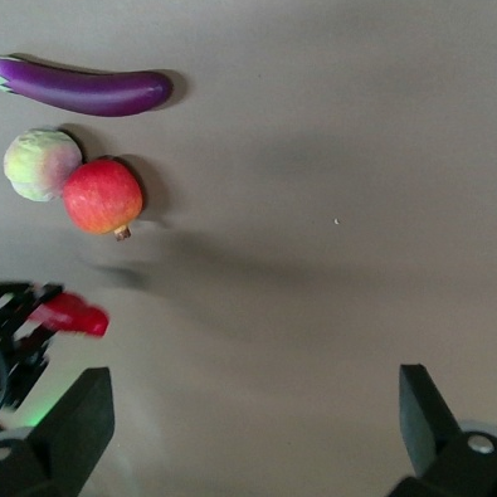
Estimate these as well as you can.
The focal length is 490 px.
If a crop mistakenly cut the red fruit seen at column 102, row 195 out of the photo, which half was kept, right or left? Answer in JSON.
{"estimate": "right"}

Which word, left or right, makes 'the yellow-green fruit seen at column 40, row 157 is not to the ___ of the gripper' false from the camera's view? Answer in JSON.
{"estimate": "left"}

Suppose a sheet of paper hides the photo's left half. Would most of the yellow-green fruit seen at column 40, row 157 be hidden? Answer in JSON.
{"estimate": "yes"}

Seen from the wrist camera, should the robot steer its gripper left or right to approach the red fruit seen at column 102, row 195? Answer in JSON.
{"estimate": "left"}

